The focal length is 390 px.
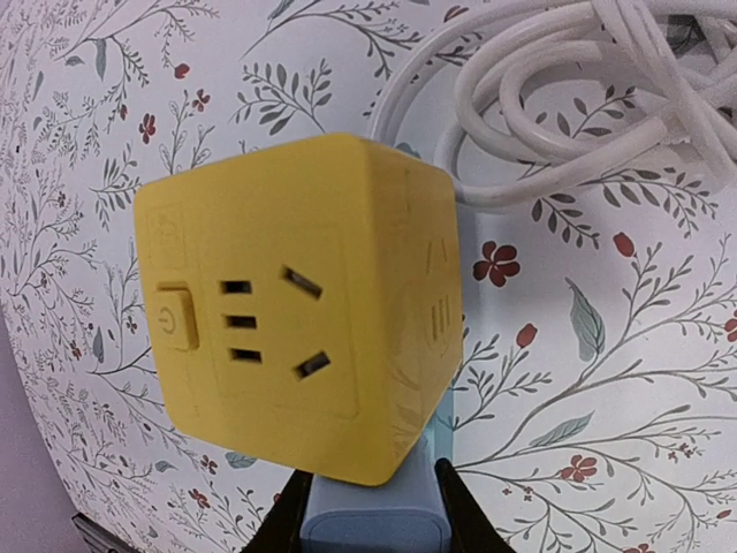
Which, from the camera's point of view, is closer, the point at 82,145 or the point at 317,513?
the point at 317,513

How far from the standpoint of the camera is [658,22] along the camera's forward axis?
0.10 metres

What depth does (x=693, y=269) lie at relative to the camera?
10.9cm

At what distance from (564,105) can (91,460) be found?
1.559 feet

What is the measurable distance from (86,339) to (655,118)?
14.24 inches

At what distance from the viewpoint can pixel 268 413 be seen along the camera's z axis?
0.221ft

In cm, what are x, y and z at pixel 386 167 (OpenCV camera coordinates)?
(0.2, -1.7, 6.1)

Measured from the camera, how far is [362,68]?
0.465ft

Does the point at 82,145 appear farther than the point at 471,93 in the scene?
Yes

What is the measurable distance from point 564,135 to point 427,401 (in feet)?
0.34

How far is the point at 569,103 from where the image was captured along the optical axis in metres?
0.12

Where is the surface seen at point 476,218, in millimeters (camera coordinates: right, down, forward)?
(38, -20, 137)

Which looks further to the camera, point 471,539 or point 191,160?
point 191,160

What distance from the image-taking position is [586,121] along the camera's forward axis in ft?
0.38

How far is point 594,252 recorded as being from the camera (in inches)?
4.86

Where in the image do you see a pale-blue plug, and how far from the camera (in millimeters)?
[371, 529], 58 millimeters

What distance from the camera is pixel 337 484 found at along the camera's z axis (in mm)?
65

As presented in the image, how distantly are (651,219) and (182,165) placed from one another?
0.21 meters
